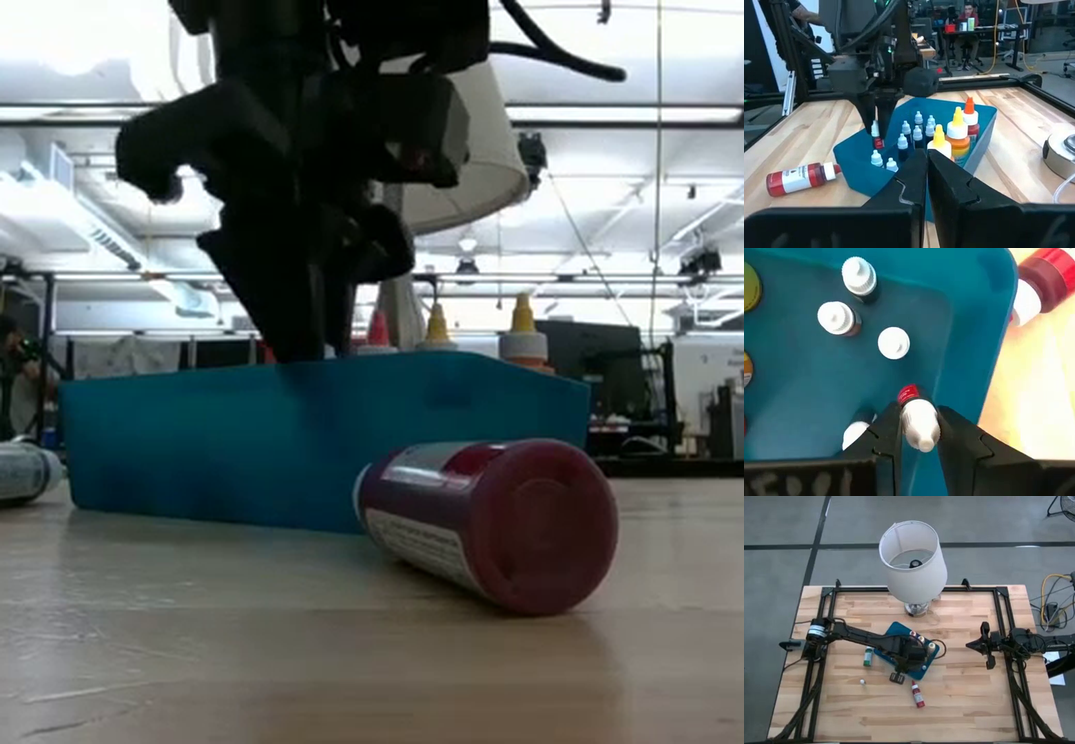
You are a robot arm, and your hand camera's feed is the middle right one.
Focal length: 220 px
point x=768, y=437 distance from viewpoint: 166 millimeters
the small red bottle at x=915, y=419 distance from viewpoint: 94 millimeters
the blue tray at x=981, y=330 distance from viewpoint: 119 millimeters
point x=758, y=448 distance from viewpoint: 167 millimeters
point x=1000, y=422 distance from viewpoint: 175 millimeters
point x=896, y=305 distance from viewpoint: 156 millimeters
